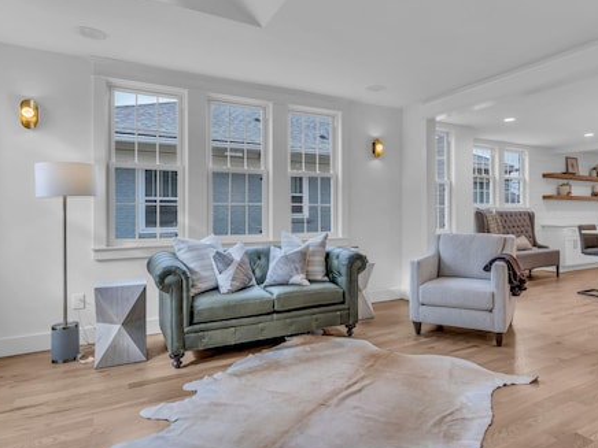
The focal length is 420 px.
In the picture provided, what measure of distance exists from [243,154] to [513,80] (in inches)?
110

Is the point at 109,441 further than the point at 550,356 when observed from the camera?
No

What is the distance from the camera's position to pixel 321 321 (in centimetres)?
358

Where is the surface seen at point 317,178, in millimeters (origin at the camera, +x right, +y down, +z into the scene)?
(237, -534, 4897)

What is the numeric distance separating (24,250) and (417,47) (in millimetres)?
3578

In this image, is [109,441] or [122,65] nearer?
[109,441]

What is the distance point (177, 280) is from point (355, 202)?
248cm

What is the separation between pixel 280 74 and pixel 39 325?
299 cm

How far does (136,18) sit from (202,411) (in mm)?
2562

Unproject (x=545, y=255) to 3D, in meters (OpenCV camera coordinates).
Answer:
(3.91, 0.50, 6.20)

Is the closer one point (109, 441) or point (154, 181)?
point (109, 441)

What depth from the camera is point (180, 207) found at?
4229mm

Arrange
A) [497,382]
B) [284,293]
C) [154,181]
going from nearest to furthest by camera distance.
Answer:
[497,382] < [284,293] < [154,181]

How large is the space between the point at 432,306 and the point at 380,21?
7.82 ft

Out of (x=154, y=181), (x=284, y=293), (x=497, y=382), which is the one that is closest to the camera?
(x=497, y=382)

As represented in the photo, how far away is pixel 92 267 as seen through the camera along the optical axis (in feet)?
12.8

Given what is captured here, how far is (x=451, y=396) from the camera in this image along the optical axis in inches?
95.5

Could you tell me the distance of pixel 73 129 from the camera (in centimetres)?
381

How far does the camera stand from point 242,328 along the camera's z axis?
10.9 ft

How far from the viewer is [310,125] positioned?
486 centimetres

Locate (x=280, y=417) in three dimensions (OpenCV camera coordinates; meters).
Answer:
(-0.08, 1.02, 2.27)

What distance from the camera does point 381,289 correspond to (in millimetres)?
5132

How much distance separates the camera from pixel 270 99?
14.7 feet
